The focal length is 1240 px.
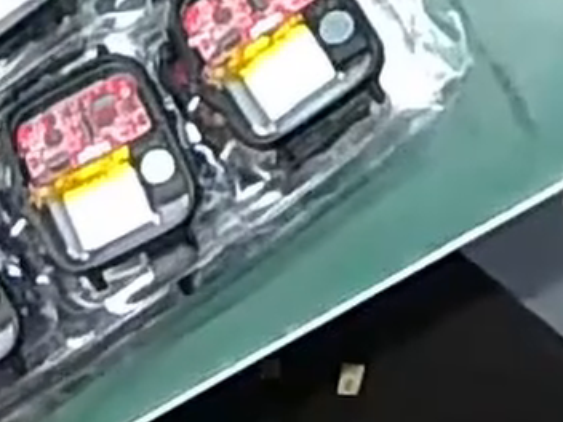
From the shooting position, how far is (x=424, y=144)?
33.4cm

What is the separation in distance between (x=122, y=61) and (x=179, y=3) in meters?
0.018

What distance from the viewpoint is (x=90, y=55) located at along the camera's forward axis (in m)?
0.276

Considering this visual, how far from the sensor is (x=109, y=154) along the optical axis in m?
0.273

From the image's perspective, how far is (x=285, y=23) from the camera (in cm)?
27.2

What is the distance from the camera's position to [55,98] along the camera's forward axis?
275 mm

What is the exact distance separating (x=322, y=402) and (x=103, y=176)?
1.218ft

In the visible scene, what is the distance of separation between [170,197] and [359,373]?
0.369m

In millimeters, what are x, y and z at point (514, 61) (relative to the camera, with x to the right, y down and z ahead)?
(60, -39, 332)

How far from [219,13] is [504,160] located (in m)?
0.098

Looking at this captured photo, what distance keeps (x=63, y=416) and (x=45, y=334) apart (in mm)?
62

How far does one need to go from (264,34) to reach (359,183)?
0.240 ft

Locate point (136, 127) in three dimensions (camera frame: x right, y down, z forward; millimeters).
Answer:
(-32, -19, 272)

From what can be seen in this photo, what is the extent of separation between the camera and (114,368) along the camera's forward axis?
0.326 m

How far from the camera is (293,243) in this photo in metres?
0.331

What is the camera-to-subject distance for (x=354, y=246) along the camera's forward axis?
33.4 cm

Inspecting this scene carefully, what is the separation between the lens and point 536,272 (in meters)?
1.038

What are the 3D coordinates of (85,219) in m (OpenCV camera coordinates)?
(-0.043, 0.002, 0.272)
